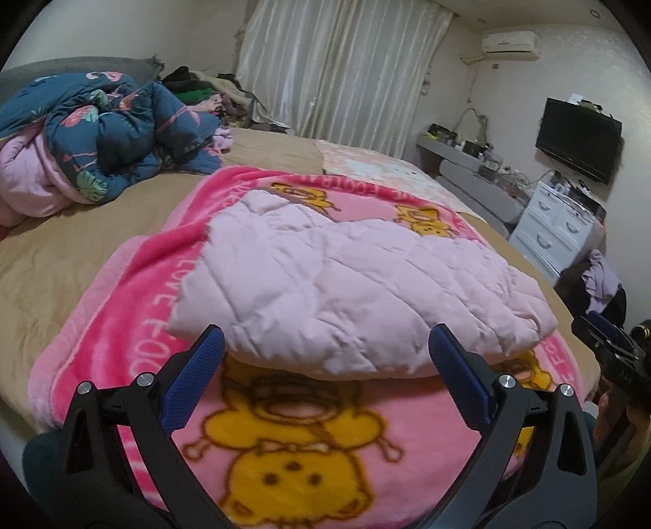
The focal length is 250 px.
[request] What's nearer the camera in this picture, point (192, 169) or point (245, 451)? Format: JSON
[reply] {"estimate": "point (245, 451)"}
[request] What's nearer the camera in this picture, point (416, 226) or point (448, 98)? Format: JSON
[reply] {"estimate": "point (416, 226)"}
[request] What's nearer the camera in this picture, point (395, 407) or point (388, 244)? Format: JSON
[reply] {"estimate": "point (395, 407)"}
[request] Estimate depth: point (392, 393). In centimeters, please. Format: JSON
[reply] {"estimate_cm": 26}
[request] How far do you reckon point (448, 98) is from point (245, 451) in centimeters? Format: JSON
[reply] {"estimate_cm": 342}
